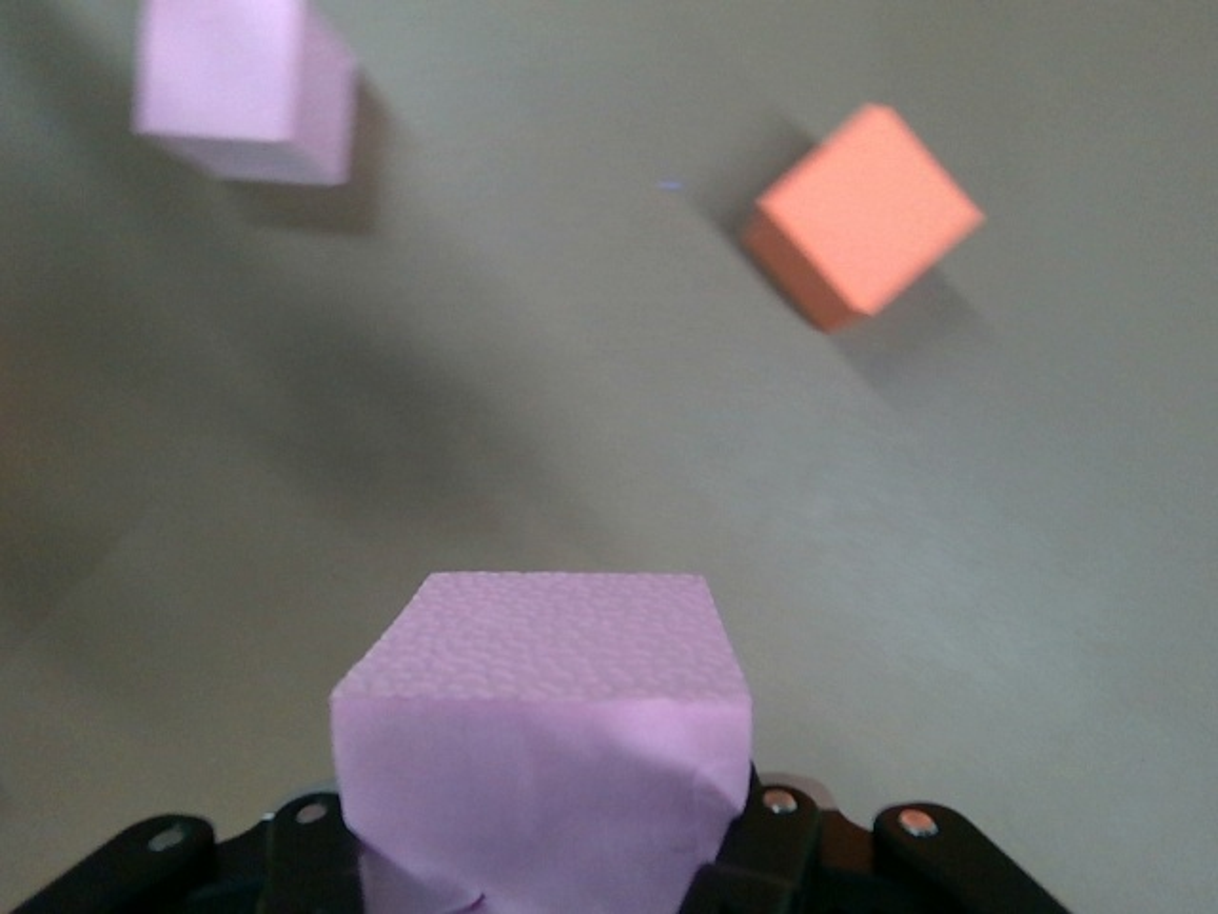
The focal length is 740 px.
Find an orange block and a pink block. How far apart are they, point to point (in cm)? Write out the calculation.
Orange block: at (868, 210), depth ≈ 28.9 cm
Pink block: at (543, 732), depth ≈ 10.1 cm
Gap across the image ≈ 17.5 cm
Depth gap = 28.9 − 10.1 = 18.8 cm
Straight-line distance = √(gap across the image² + depth gap²) = √(17.5² + 18.8²) = 25.7 cm
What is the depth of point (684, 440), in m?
0.36
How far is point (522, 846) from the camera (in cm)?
10.4
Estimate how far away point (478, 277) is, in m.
0.36
